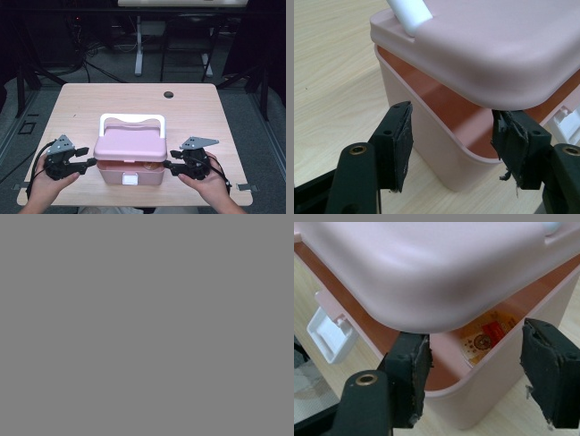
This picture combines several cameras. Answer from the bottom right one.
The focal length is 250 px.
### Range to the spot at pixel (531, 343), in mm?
About 86 millimetres.

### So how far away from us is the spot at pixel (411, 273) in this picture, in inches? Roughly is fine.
3 inches or so.

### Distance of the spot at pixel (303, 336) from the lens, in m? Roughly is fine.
Looks like 0.34 metres.

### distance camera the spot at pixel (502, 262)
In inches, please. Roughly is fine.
That's 3 inches.

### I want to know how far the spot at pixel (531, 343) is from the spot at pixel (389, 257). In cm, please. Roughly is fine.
Around 6 centimetres, point to point.

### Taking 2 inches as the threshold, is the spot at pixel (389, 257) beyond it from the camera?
Yes

